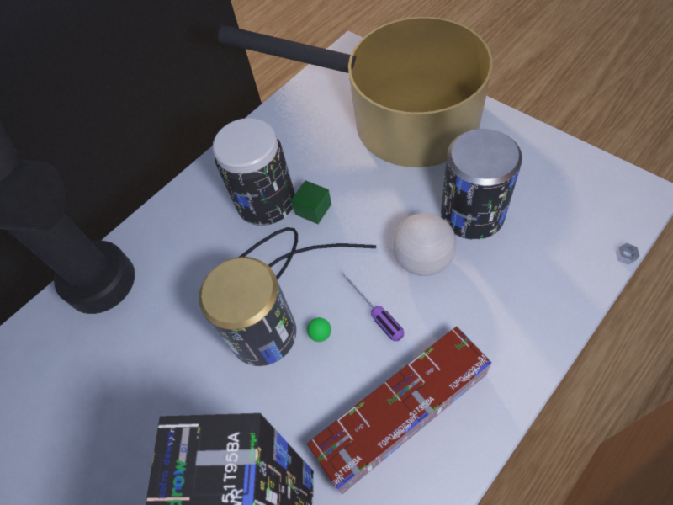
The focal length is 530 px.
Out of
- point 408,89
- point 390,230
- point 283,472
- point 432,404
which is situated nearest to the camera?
point 283,472

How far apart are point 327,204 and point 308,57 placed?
0.601 feet

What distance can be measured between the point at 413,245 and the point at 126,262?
33.0cm

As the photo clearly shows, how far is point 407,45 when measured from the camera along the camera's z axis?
70.8cm

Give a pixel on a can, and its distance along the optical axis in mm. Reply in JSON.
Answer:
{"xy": [248, 310], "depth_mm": 472}

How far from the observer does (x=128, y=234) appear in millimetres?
667

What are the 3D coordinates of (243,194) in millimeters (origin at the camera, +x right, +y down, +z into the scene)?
(-104, -64, 593)

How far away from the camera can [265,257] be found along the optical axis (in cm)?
62.9

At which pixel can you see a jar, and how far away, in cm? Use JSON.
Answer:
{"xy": [254, 171], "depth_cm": 56.4}

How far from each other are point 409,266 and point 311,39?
1.88 meters

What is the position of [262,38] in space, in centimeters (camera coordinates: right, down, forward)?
(-9.2, -26.4, 65.5)

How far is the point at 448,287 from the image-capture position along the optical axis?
584 millimetres

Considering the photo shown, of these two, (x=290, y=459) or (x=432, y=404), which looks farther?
(x=432, y=404)

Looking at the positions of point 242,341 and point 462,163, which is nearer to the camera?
point 242,341

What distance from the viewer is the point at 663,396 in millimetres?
1348

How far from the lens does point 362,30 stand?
2197 mm

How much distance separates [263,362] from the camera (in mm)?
546

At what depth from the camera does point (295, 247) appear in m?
0.63

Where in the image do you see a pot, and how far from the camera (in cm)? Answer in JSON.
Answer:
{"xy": [401, 82], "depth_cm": 74.8}

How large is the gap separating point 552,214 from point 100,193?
2.678ft
